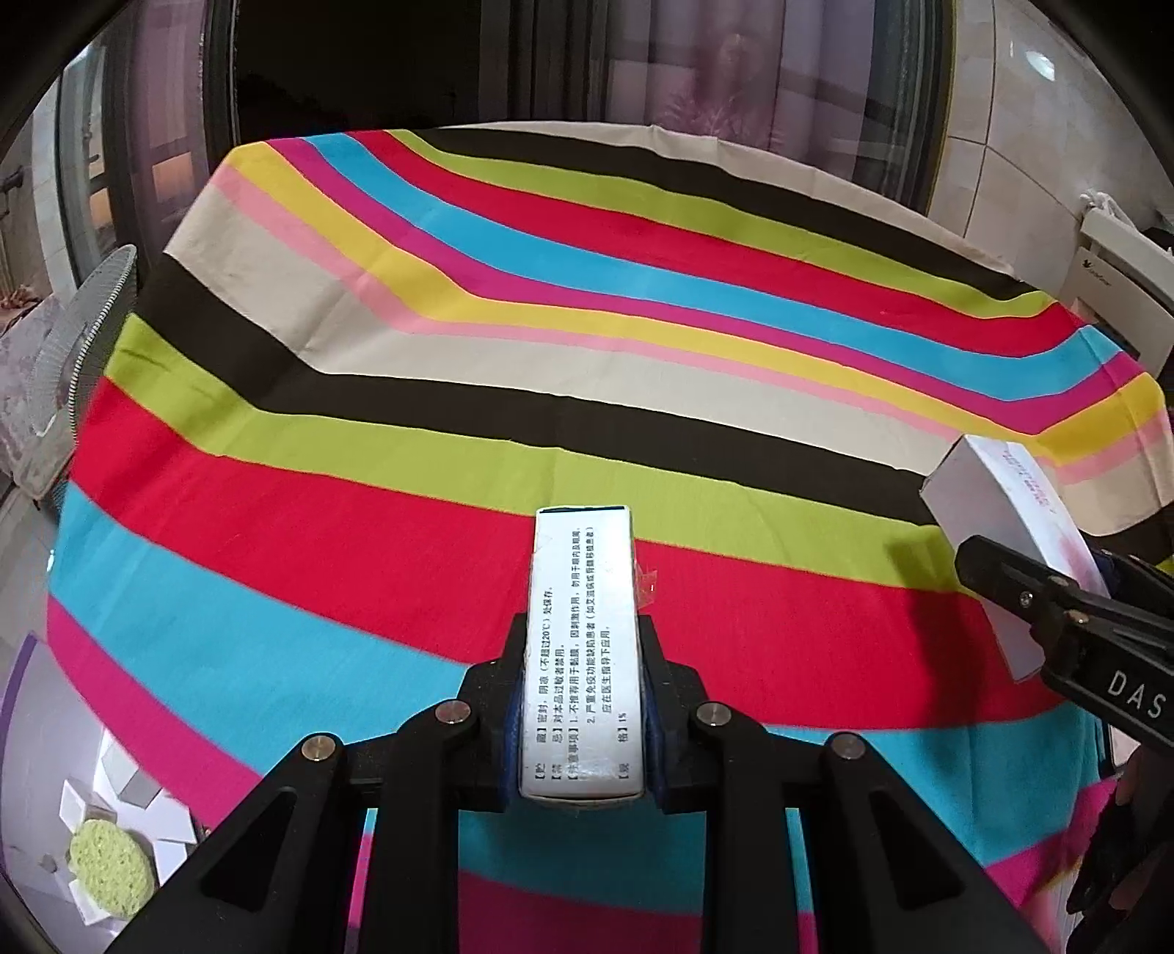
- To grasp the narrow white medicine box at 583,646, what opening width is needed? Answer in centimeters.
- Roughly 2.5cm
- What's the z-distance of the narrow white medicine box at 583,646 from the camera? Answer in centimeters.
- Roughly 9.5cm
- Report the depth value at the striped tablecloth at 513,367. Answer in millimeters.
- Roughly 257mm
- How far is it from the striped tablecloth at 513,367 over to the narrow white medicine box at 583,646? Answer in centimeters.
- Roughly 20.1cm
